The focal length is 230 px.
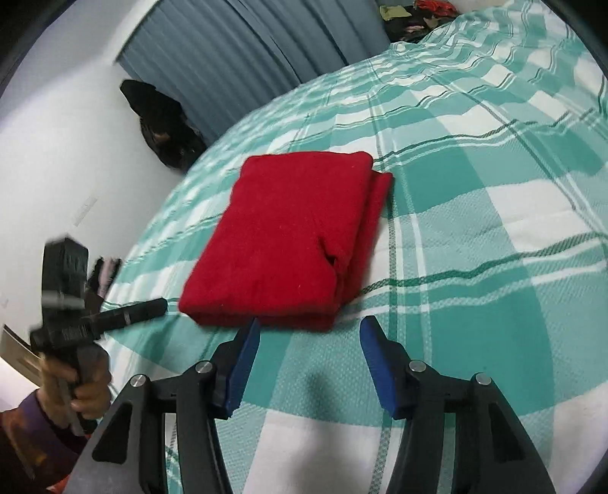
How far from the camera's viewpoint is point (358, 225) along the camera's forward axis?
0.179m

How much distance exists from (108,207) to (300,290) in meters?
2.431

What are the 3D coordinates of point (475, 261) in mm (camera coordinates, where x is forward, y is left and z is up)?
(127, -114, -1)

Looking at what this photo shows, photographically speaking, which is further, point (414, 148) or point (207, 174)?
point (207, 174)

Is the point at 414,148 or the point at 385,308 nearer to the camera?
the point at 385,308

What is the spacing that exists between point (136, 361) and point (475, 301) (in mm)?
371

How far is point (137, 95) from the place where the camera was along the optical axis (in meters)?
1.537

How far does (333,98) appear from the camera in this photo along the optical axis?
1.839ft

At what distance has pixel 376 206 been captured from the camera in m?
0.196

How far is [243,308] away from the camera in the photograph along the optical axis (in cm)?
18.0

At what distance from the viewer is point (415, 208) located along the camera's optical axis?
0.186 m

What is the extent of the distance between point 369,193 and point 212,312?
181mm

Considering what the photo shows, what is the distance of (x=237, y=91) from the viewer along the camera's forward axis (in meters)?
1.836

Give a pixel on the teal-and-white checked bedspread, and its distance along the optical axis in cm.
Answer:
(494, 213), 13.6 cm

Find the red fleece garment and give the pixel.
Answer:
(293, 243)

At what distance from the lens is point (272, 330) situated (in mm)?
176

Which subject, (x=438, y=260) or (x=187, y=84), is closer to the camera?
(x=438, y=260)

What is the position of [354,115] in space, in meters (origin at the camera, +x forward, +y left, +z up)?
(0.401, -0.099, 0.290)

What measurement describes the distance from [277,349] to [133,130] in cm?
286.3
